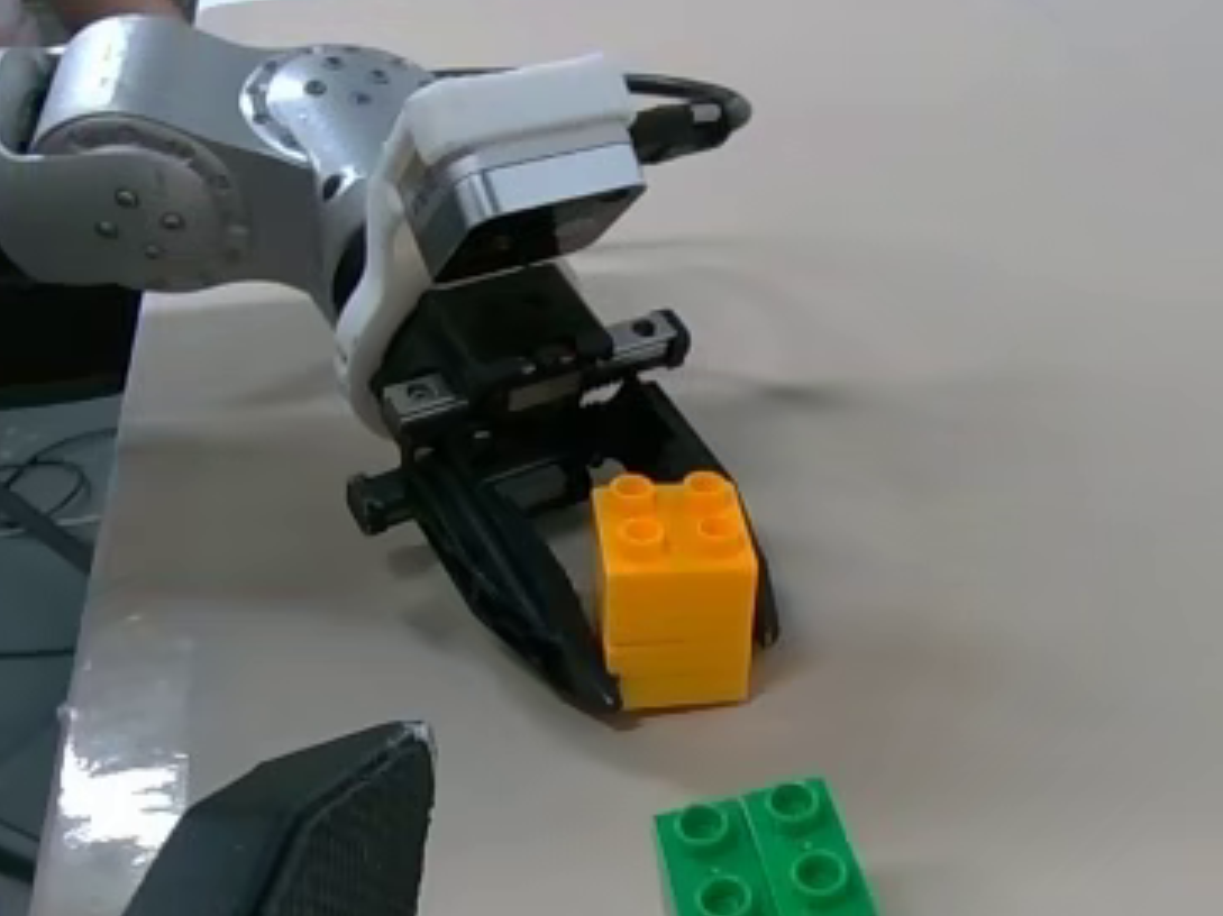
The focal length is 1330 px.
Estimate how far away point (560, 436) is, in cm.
33.7
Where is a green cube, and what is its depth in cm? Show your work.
Pixel: (823, 897)
Edges: (773, 898), (865, 876)
Size in the image = √((865 - 773)² + (898 - 876)²) = 95 px
True size ≈ 1.5 cm
Depth = focal length × true size / size in the image = 1330 × 1.5 / 95 = 21.0 cm
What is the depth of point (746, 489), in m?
0.351
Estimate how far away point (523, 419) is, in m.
0.329
